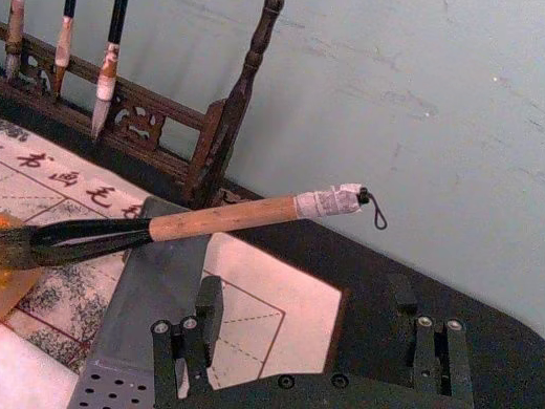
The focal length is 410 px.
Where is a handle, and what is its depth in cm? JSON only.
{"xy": [341, 199], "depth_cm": 20.0}
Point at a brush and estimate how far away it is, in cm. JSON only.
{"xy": [107, 72], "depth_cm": 30.4}
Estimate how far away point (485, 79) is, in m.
0.359
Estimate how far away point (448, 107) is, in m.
0.377
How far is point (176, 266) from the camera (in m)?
0.234
